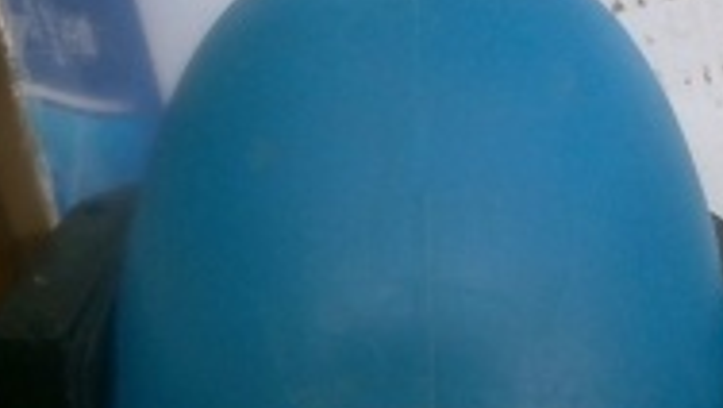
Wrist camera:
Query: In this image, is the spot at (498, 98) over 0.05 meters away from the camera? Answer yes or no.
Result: Yes.
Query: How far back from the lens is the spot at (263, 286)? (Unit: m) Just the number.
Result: 0.071
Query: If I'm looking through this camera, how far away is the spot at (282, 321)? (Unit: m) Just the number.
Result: 0.070
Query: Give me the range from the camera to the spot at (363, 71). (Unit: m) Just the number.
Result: 0.079
